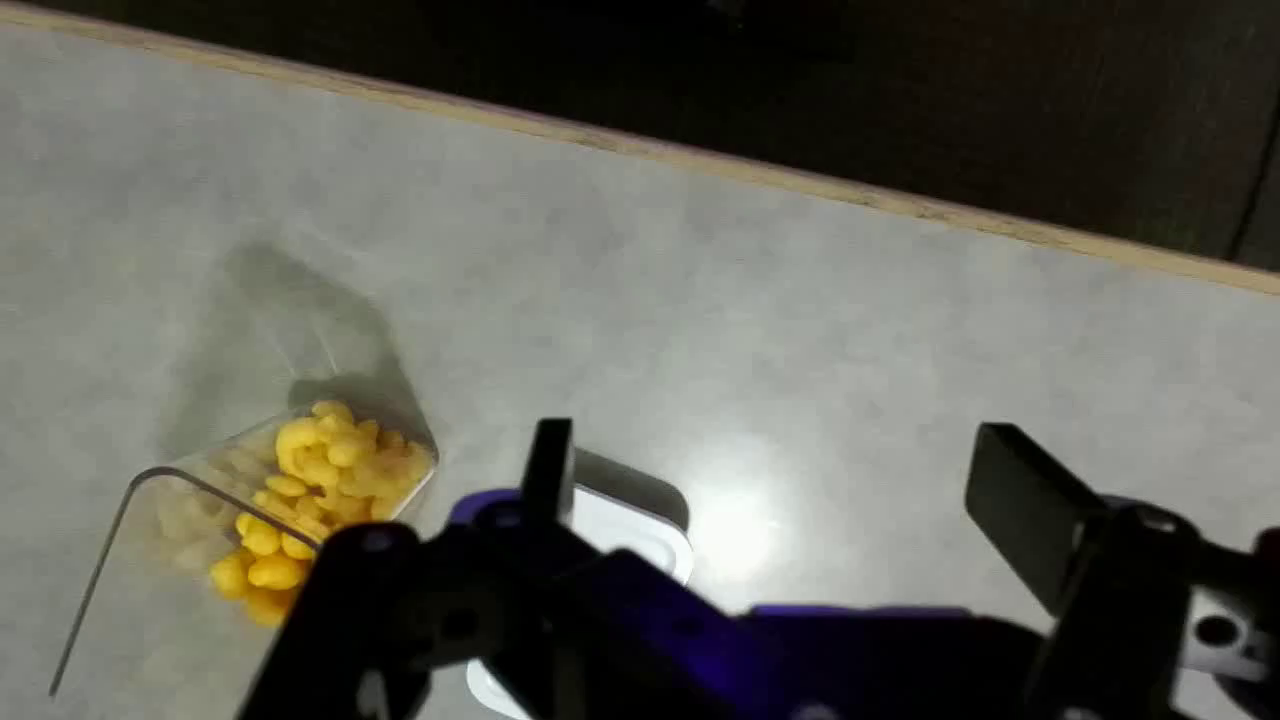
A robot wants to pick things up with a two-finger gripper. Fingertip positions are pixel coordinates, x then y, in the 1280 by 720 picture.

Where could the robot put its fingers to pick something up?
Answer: [[582, 505], [709, 543]]

